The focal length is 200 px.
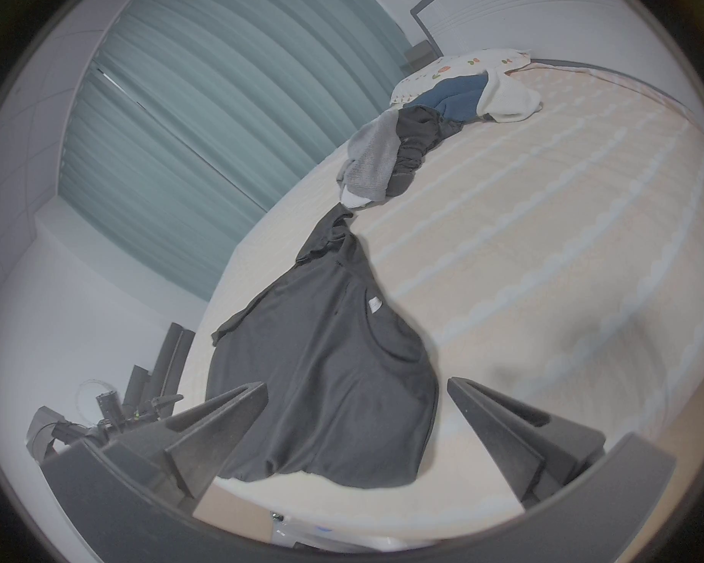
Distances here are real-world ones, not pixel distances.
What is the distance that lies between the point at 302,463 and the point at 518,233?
13.79 inches

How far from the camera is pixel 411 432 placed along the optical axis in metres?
0.137

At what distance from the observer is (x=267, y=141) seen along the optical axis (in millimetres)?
1211

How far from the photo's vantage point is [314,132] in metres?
1.226

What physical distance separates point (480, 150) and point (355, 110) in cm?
133.9

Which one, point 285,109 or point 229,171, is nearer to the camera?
point 285,109

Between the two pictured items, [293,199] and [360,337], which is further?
[293,199]

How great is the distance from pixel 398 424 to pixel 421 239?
0.722 feet

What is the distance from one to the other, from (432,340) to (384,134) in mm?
360

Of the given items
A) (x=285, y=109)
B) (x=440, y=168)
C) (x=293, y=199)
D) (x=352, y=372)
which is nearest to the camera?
(x=352, y=372)

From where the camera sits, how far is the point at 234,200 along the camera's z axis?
1.475 meters

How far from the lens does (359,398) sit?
7.15 inches

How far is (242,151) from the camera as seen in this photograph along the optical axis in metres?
1.222

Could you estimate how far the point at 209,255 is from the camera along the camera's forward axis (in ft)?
5.989

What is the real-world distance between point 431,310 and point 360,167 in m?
0.279

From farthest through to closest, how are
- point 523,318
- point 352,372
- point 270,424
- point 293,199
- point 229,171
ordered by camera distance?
point 229,171, point 293,199, point 270,424, point 352,372, point 523,318

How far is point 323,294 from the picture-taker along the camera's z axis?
31.5cm

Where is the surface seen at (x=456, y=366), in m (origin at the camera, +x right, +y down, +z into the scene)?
(0.091, 0.073, 0.151)

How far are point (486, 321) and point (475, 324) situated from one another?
1.0 cm

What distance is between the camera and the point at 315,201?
0.653 metres

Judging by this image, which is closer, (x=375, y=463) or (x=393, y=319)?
(x=375, y=463)

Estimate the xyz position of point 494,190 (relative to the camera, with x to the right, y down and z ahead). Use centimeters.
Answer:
(19.0, -12.2, 21.5)

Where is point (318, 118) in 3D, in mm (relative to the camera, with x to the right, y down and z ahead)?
(-235, -1161, 1160)
